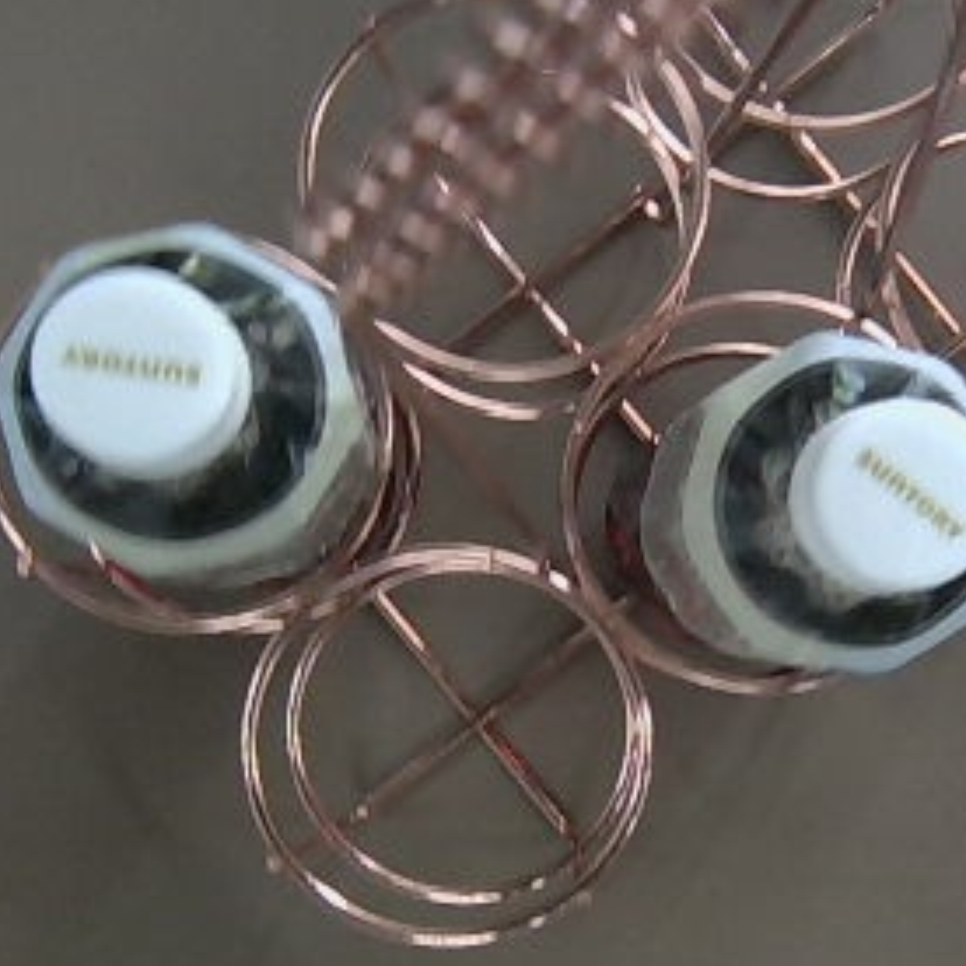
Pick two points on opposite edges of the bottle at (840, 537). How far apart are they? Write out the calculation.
Physical size ≈ 6.0 cm
Endpoints: (743, 377), (914, 657)
Size in pixels = √((914 - 743)² + (657 - 377)²) = 328 px
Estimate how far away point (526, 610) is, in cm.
41.5
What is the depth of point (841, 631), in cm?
29.2
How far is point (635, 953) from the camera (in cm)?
42.3
